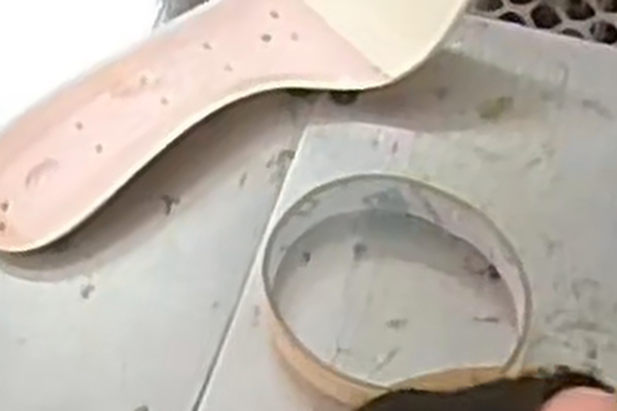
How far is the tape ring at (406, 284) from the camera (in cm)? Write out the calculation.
Opposite edges: (263, 289), (530, 289)
Real size ≈ 8.7 cm
Size in the image = 530 - 263 = 267 px
Focal length ≈ 1160 px
Depth = focal length × real size / size in the image = 1160 × 8.7 / 267 = 37.8 cm
